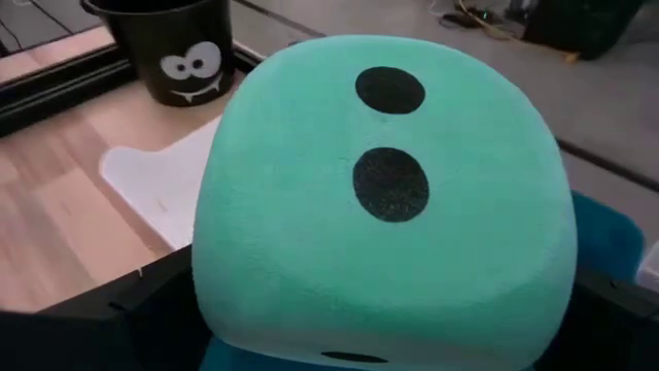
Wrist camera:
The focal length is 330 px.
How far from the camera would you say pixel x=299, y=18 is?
roughly 249.7 cm
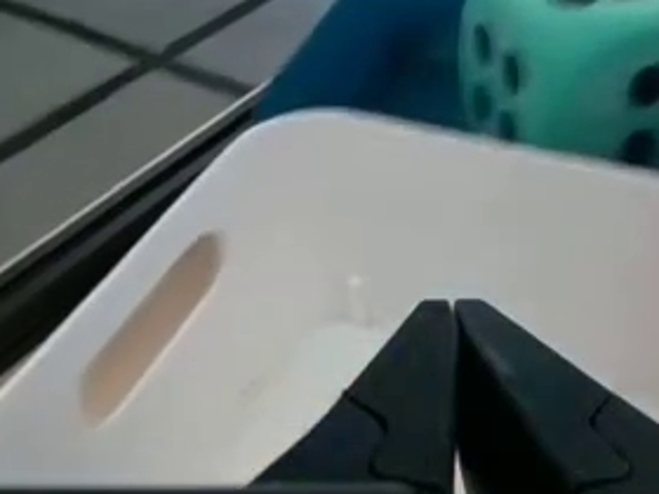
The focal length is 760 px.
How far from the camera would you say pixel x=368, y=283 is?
roughly 25.2 cm
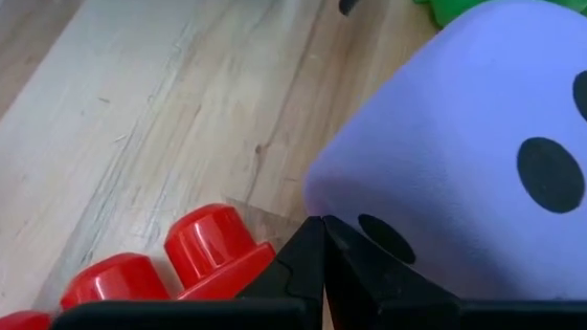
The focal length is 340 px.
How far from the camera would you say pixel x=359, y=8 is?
roughly 17.9 cm
